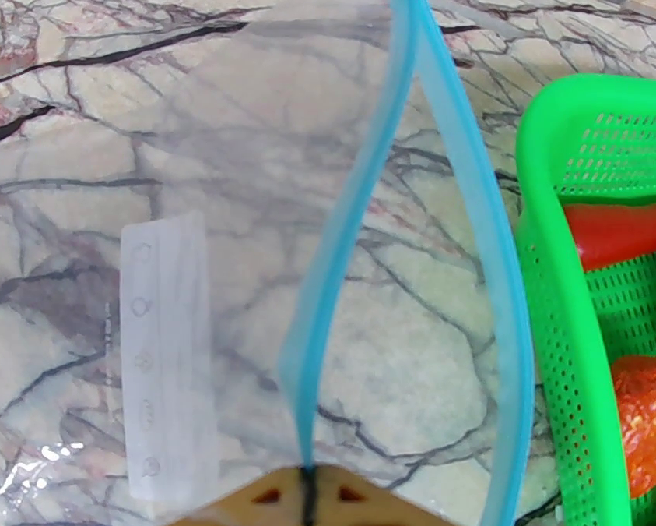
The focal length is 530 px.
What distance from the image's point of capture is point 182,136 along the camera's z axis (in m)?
0.301

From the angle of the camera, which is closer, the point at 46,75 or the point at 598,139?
the point at 598,139

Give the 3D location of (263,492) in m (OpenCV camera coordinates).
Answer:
(-0.010, 0.039, 0.081)

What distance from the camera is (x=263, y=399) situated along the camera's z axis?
0.254 meters

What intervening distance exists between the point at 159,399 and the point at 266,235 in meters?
0.105

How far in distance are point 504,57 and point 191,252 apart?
0.268m

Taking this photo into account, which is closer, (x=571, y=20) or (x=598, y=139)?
(x=598, y=139)

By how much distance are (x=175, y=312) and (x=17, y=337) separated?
9.4cm

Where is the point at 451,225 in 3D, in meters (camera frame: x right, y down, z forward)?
(0.072, -0.021, 0.298)

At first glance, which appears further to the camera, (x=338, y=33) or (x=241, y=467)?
(x=338, y=33)

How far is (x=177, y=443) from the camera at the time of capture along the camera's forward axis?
0.790 ft

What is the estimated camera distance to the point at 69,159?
28.8 centimetres

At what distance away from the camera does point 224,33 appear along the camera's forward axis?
33.5 cm

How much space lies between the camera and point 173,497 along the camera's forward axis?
0.230 meters

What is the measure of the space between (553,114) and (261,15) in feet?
0.745

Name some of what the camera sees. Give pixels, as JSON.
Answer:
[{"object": "light-blue zipper", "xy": [347, 197]}, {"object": "clear zip-top bag", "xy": [89, 159]}]

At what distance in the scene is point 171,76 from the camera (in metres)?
0.317

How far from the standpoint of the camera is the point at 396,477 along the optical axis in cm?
24.6
